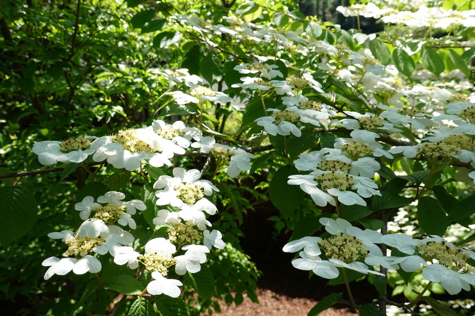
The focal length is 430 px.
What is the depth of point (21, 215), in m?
0.426
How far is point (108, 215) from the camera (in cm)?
38.9
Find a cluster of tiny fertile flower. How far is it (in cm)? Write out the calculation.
Pixel: (444, 254)
Endpoints: (417, 245), (469, 265)
Span in the image = √((469 - 417)² + (265 - 245)²) = 56 px
Actual span ≈ 4.4 cm
Distance = focal length · actual span / span in the image = 430 · 4.4 / 56 = 33.8 cm
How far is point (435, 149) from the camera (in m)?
0.446
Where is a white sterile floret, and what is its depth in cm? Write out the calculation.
Pixel: (305, 245)
Endpoints: (282, 248), (317, 245)
Span in the image = √((317 - 282)² + (248 - 245)²) = 35 px
Actual span ≈ 2.9 cm
Distance = focal length · actual span / span in the image = 430 · 2.9 / 35 = 35.6 cm
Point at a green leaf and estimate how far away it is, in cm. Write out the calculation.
Pixel: (285, 190)
Endpoints: (282, 166), (287, 216)
Span in the image = √((287 - 282)² + (216 - 166)²) = 50 px
Actual span ≈ 5.7 cm
Distance = focal length · actual span / span in the image = 430 · 5.7 / 50 = 49.0 cm
